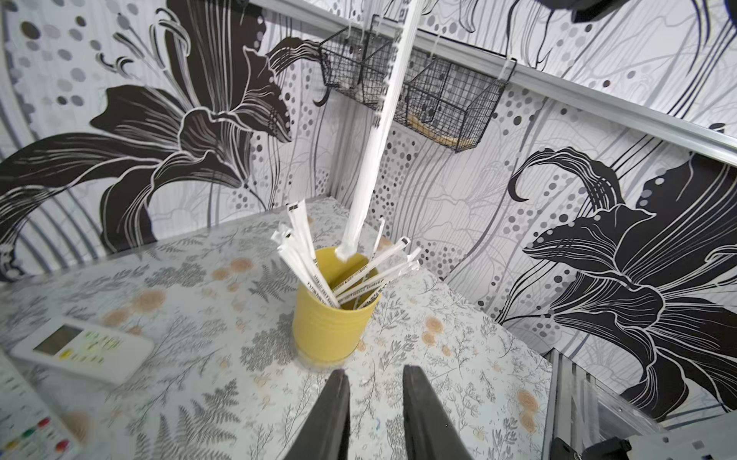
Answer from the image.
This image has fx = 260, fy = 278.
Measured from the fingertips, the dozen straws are 23.2 centimeters away.
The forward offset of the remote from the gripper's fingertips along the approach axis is 16.2 centimeters.
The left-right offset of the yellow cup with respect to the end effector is 5.9 centimeters to the left.
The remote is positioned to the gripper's left.
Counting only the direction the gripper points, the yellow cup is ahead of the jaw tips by 18.2 centimeters.
